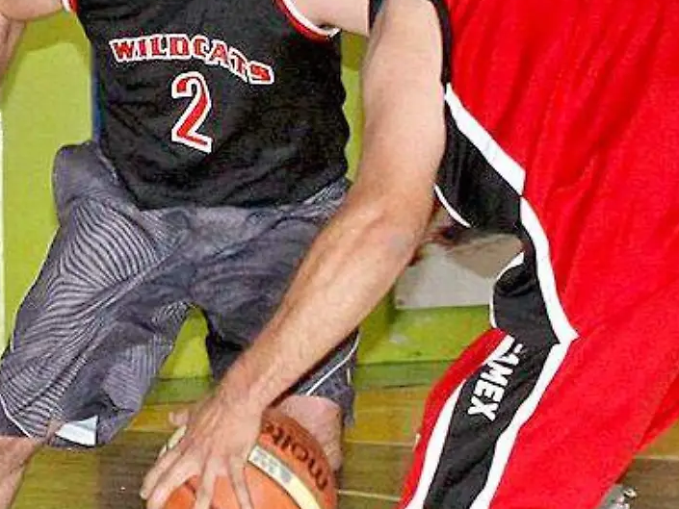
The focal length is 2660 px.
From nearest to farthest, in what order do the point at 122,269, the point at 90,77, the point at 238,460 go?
the point at 238,460
the point at 122,269
the point at 90,77

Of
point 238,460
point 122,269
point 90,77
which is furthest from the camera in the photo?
point 90,77

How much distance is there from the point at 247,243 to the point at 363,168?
198 cm

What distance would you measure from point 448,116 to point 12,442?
2042 millimetres

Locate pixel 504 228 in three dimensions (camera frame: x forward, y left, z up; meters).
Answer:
(4.38, -0.27, 0.04)

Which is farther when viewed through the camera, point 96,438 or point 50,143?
point 50,143

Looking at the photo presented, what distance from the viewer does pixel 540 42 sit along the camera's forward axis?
4161mm

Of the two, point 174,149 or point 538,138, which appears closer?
point 538,138

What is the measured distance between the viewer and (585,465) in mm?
4192

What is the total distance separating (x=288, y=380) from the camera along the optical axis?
4.04 meters

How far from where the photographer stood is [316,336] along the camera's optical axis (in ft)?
13.2

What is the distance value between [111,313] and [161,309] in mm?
144

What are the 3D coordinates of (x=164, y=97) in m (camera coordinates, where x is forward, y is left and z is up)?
(6.00, 0.39, 0.35)

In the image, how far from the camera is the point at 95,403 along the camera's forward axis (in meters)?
6.06

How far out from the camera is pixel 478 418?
4.24 m

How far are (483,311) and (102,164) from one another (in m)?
7.81

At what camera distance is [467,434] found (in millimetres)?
4239

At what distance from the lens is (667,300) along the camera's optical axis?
4.23 meters

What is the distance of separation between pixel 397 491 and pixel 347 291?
483 centimetres

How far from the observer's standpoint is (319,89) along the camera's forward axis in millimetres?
6050

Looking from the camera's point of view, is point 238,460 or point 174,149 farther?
point 174,149

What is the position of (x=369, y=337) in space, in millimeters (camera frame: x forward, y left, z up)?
(13316, -149, -413)

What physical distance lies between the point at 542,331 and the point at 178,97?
1923 mm
